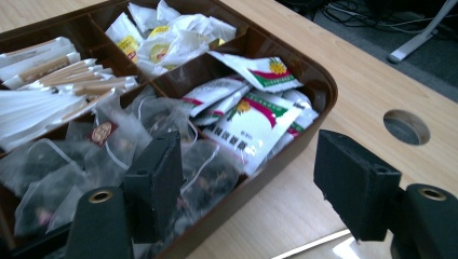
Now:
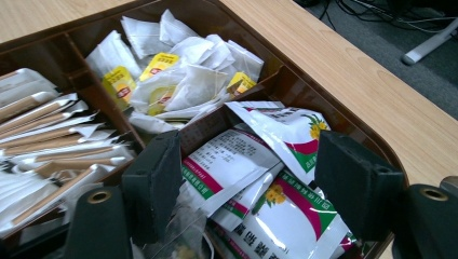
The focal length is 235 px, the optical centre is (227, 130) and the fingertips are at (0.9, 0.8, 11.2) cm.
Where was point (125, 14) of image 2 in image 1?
[131, 1]
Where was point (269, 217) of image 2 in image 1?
[239, 121]
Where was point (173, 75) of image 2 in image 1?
[167, 36]
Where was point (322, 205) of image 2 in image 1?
[276, 108]
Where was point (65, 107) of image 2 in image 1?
[89, 63]
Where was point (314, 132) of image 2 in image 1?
[272, 67]
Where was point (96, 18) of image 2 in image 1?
[109, 4]
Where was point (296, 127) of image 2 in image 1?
[257, 62]
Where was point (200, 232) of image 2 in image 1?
[186, 120]
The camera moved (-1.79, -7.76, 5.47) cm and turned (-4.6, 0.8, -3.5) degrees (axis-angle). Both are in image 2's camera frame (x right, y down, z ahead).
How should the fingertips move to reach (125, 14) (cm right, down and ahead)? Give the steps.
Same point in image 1: (131, 1)
Lens distortion: small
Corrected for the turn = (131, 1) rotated by (4.6, -0.8, 3.5) degrees = (131, -32)
Shift in y = -32 − 14 = -46 px
Pixels from centre = -32 − 130 = -162 px
Depth = (focal length × move down − pixels from centre × move ahead) ÷ shift = (235 × (-7.76) − (-162) × 5.47) ÷ (-46) = (-1823.6 − (-886.14)) ÷ (-46) = -937.46 ÷ (-46) = 20.4 cm
Right of the camera = (x − centre x) × depth ÷ focal length = (125 − 227) × 20.4 ÷ 235 = -8.9 cm
Down from the camera = (y − centre y) × depth ÷ focal length = (14 − 130) × 20.4 ÷ 235 = -10.1 cm
From the fingertips = (right, down, depth) − fingertips = (-8.9, -10.1, 20.4) − (0.9, 0.8, 11.2) = (-9.8, -10.9, 9.2) cm
Between the fingers? no
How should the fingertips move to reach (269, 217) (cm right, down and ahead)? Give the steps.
Same point in image 1: (239, 121)
Lens distortion: small
Corrected for the turn = (239, 121) rotated by (4.6, -0.8, 3.5) degrees = (237, 103)
Shift in y = 103 − 217 = -114 px
Pixels from centre = 103 − 130 = -27 px
Depth = (focal length × move down − pixels from centre × move ahead) ÷ shift = (235 × (-7.76) − (-27) × 5.47) ÷ (-114) = (-1823.6 − (-147.69)) ÷ (-114) = -1675.91 ÷ (-114) = 14.7 cm
Right of the camera = (x − centre x) × depth ÷ focal length = (269 − 227) × 14.7 ÷ 235 = 2.6 cm
Down from the camera = (y − centre y) × depth ÷ focal length = (217 − 130) × 14.7 ÷ 235 = 5.4 cm
From the fingertips = (right, down, depth) − fingertips = (2.6, 5.4, 14.7) − (0.9, 0.8, 11.2) = (1.7, 4.6, 3.5) cm
Between the fingers? no
